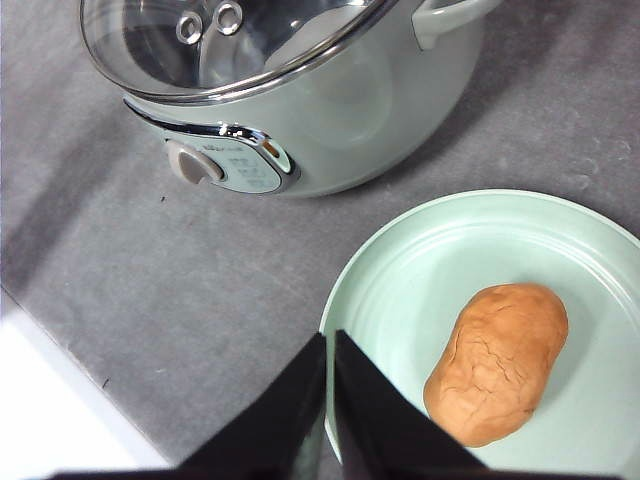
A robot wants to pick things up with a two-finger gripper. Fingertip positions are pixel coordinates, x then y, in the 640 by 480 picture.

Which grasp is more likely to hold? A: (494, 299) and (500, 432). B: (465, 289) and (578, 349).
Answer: B

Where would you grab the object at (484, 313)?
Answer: [[436, 327], [568, 398]]

